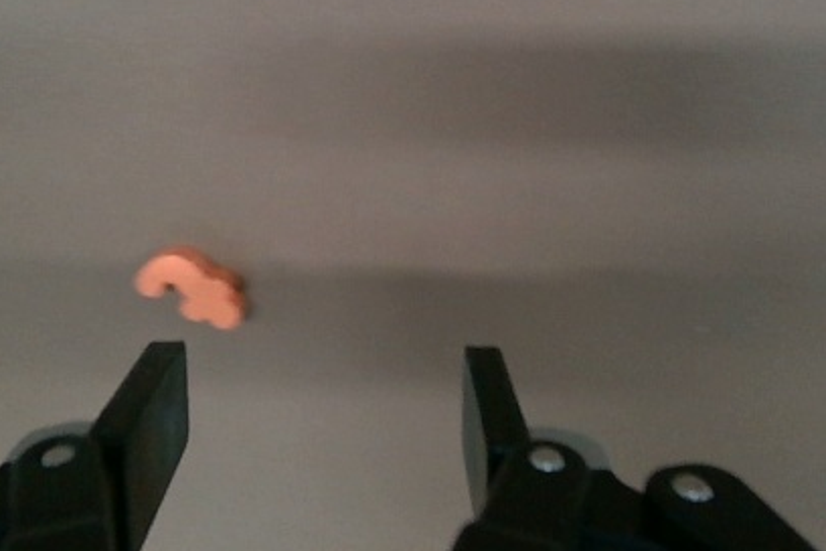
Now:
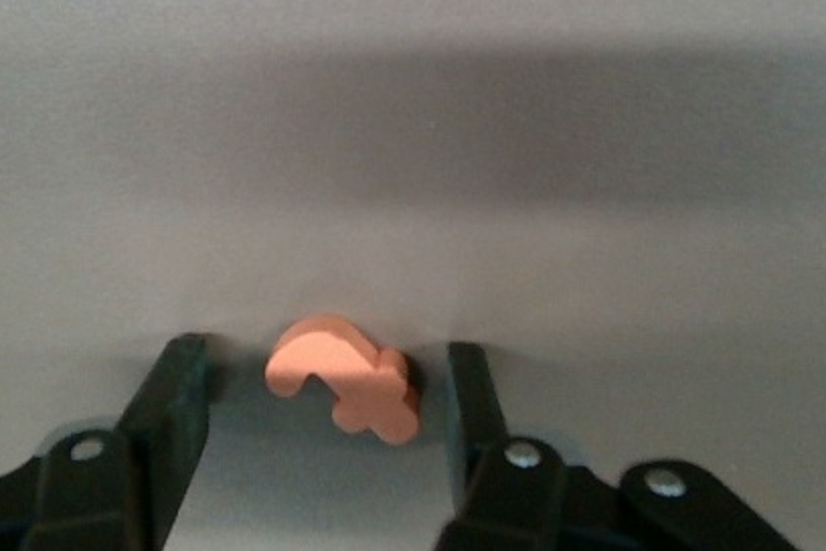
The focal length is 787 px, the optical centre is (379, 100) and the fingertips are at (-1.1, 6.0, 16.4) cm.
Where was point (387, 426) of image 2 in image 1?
[216, 316]
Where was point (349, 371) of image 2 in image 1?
[192, 282]
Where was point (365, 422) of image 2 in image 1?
[202, 314]
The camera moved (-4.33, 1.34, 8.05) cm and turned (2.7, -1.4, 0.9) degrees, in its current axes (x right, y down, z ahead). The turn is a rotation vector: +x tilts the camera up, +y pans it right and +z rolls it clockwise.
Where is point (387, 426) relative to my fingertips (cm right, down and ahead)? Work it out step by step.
Same point in image 1: (216, 316)
Lens distortion: small
Without the rotation = (216, 316) rotated by (-2.7, 1.4, -0.9) degrees = (238, 358)
Disparity in x = 238 − 387 = -149 px
Pixels from centre = 238 − 379 = -141 px
Depth = (focal length × move right − pixels from centre × move ahead) / disparity = (787 × (-4.33) − (-141) × 8.05) / (-149) = (-3407.71 − (-1135.05)) / (-149) = -2272.66 / (-149) = 15.3 cm
Right of the camera = (x − centre x) × depth / focal length = (387 − 379) × 15.3 / 787 = 0.2 cm
Down from the camera = (y − centre y) × depth / focal length = (426 − 100) × 15.3 / 787 = 6.3 cm
From the fingertips = (right, down, depth) − fingertips = (0.2, 6.3, 15.3) − (-1.1, 6.0, 16.4) = (1.3, 0.3, -1.1) cm
Between the fingers? yes
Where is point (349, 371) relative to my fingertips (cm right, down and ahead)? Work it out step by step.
Same point in image 1: (192, 282)
Lens distortion: small
Without the rotation = (192, 282) rotated by (-2.7, 1.4, -0.9) degrees = (213, 323)
Disparity in x = 213 − 349 = -136 px
Pixels from centre = 213 − 379 = -166 px
Depth = (focal length × move right − pixels from centre × move ahead) / disparity = (787 × (-4.33) − (-166) × 8.05) / (-136) = (-3407.71 − (-1336.3)) / (-136) = -2071.41 / (-136) = 15.2 cm
Right of the camera = (x − centre x) × depth / focal length = (349 − 379) × 15.2 / 787 = -0.6 cm
Down from the camera = (y − centre y) × depth / focal length = (371 − 100) × 15.2 / 787 = 5.2 cm
From the fingertips = (right, down, depth) − fingertips = (-0.6, 5.2, 15.2) − (-1.1, 6.0, 16.4) = (0.5, -0.8, -1.2) cm
Between the fingers? yes
